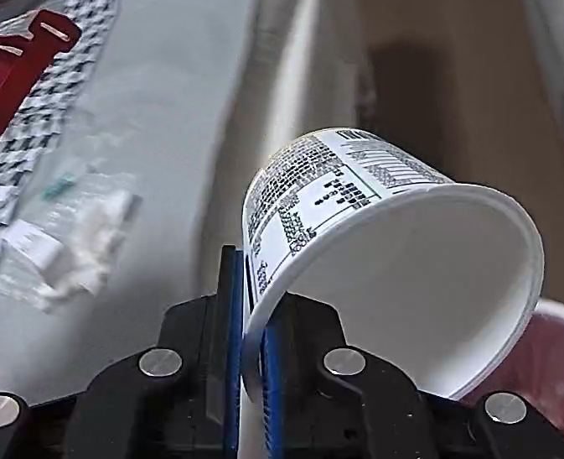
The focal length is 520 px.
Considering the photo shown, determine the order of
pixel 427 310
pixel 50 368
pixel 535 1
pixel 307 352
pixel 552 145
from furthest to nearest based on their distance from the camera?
1. pixel 552 145
2. pixel 535 1
3. pixel 50 368
4. pixel 427 310
5. pixel 307 352

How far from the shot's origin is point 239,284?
116 millimetres

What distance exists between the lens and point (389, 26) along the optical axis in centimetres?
123.8

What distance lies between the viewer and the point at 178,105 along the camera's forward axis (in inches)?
19.02

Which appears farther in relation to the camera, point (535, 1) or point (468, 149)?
point (468, 149)

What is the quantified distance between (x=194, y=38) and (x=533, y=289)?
1.666 ft

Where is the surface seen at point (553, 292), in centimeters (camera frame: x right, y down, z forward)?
(43.6, 11.6, 75.2)

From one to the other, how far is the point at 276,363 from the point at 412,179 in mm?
48

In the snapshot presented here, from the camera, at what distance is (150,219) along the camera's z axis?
0.394 metres

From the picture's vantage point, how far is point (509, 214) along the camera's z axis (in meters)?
0.114

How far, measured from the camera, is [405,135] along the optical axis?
1.025 meters

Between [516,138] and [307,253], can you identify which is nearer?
[307,253]

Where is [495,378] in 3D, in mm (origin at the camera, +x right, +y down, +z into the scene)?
(261, 191, 583)

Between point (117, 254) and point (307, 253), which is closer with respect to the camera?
point (307, 253)

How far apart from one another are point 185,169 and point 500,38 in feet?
3.298

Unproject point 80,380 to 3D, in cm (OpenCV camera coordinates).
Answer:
(-13.4, 10.8, 32.7)

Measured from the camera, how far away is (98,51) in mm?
643

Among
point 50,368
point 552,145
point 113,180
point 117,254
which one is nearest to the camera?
point 50,368

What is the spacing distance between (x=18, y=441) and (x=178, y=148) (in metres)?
0.380

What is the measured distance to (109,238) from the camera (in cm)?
40.2

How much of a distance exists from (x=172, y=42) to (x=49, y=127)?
0.181 metres

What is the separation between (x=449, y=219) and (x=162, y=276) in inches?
9.86

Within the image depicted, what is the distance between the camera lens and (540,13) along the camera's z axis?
2.333 feet
